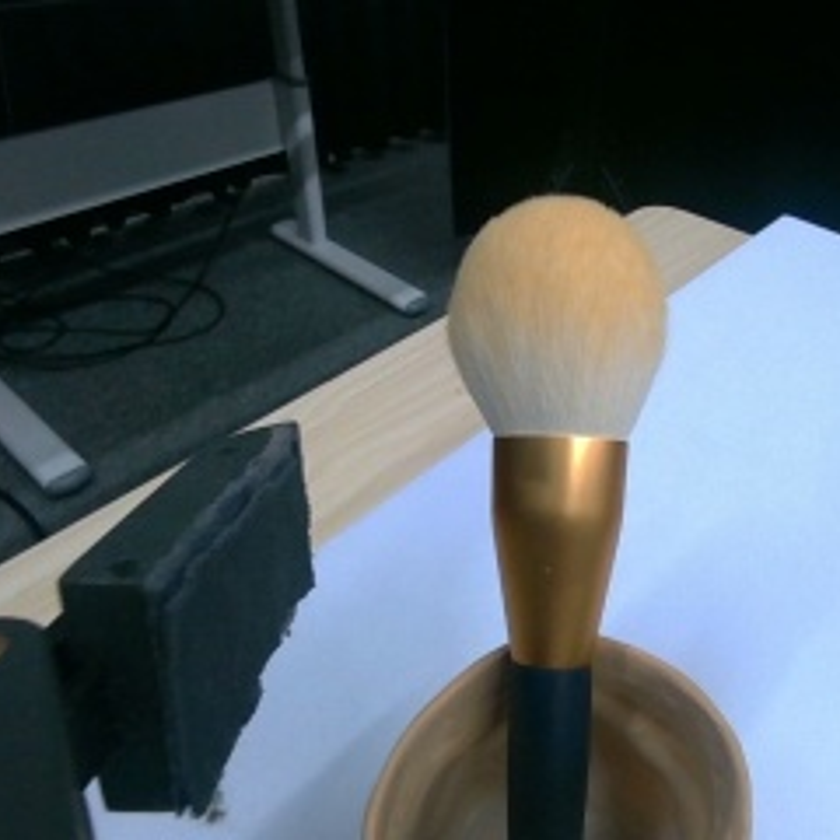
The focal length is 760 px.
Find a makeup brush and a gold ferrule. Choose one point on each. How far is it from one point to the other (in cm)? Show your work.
Makeup brush: at (561, 292), depth ≈ 14.8 cm
Gold ferrule: at (554, 474), depth ≈ 15.0 cm
Gap across the image ≈ 3.6 cm
Depth gap = 15.0 - 14.8 = 0.2 cm
Distance = √(gap across the image² + depth gap²) = √(3.6² + 0.2²) = 3.6 cm
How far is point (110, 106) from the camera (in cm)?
156.1
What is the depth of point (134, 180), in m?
1.485
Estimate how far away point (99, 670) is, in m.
0.064
